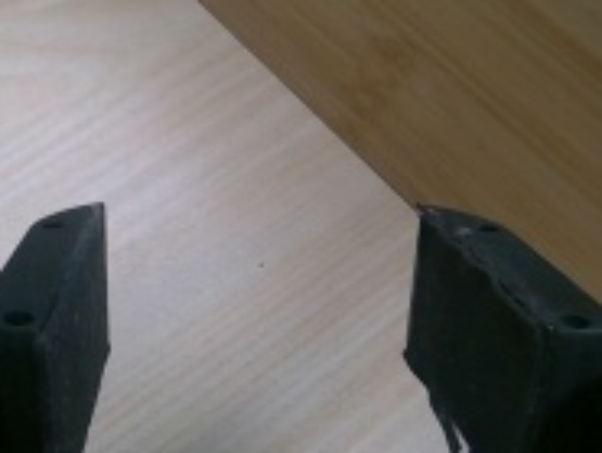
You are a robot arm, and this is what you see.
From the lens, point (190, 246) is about 155 mm away.
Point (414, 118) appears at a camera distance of 160 mm.
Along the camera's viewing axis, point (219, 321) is 148 mm out.
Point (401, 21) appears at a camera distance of 149 mm.
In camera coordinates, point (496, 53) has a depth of 137 mm.
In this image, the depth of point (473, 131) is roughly 150 mm.
